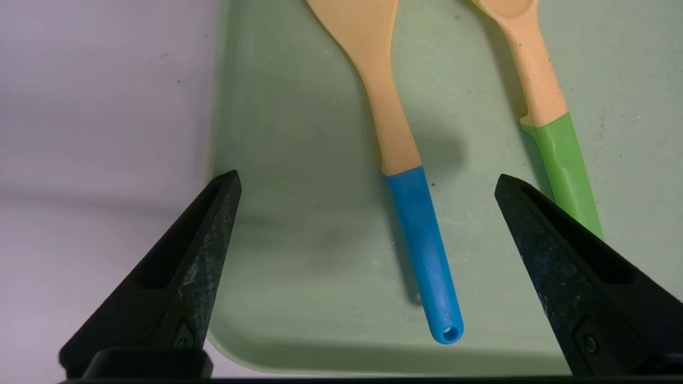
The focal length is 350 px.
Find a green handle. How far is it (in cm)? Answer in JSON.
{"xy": [565, 165], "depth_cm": 13.7}
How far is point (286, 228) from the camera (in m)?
0.140
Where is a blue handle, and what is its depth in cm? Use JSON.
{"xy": [421, 250], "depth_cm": 13.3}
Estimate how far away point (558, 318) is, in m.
0.090
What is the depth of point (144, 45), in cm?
11.8
